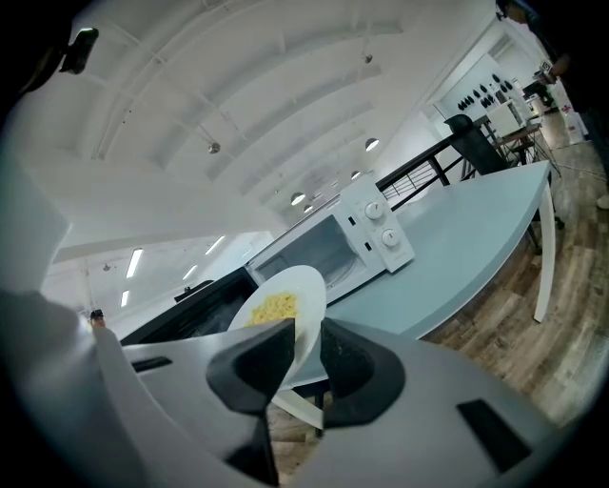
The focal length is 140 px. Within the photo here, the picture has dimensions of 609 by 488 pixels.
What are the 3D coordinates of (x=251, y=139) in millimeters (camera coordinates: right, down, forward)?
(-1273, -2459, 2745)

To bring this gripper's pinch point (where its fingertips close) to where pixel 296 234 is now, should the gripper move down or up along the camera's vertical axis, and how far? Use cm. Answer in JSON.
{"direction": "up", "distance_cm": 8.3}

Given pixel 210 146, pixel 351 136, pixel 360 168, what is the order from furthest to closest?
pixel 360 168 > pixel 351 136 > pixel 210 146

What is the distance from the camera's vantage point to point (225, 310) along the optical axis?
0.984 ft

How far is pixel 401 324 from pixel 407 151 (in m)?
5.841

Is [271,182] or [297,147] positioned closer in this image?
[297,147]

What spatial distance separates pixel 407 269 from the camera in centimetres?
32.2

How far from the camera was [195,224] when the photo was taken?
8.343 feet

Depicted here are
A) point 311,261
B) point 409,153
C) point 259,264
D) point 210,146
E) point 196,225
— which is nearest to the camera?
point 259,264

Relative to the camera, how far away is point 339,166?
16.582ft

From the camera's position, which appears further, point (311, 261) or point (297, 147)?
point (297, 147)

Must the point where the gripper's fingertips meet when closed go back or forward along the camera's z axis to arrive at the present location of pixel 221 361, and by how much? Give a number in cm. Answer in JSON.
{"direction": "back", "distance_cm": 6.2}

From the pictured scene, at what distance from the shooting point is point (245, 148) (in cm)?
284.2

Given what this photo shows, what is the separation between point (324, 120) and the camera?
129.60 inches

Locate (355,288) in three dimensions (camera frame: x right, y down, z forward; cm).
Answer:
(14.8, 12.8, 41.5)

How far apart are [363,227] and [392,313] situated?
20.5 cm

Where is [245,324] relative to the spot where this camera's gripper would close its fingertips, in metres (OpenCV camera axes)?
(-0.068, 0.043, 0.049)

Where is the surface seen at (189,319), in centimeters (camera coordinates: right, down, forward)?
(-22.3, 14.0, 21.1)

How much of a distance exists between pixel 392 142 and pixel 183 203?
6.650m

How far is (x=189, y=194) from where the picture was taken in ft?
8.197

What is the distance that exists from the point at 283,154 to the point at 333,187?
8.615 feet

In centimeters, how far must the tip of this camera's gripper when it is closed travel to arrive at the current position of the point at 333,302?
34.5

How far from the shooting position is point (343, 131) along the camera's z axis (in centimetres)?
386.6

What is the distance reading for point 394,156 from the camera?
429.8 centimetres

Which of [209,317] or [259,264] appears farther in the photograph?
[259,264]

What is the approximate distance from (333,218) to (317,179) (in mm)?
5463

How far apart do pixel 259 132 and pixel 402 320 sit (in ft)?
12.752
